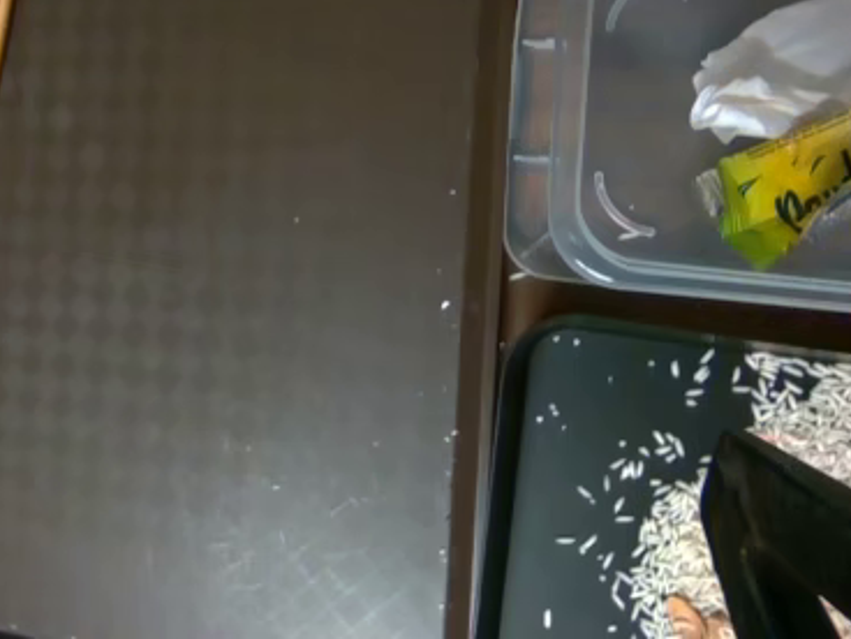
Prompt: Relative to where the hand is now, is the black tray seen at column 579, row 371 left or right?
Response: Right.

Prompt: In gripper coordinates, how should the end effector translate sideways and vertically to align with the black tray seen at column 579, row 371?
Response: Right by 0.097 meters; down by 0.102 meters.

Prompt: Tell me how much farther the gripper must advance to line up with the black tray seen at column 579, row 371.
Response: 0.168 meters.

